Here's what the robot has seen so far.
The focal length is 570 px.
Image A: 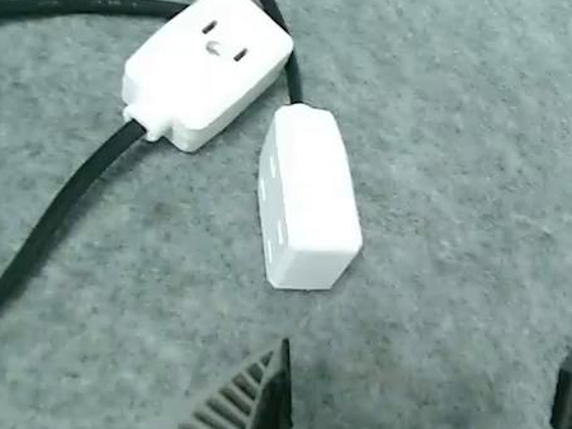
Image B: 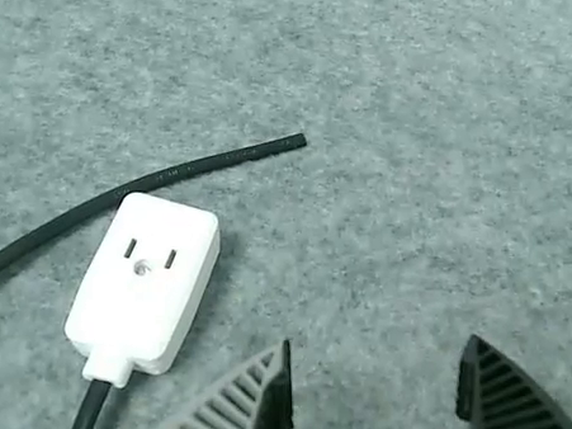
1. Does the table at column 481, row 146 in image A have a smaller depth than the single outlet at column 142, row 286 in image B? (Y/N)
N.
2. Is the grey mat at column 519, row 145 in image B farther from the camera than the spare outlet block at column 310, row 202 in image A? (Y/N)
Y.
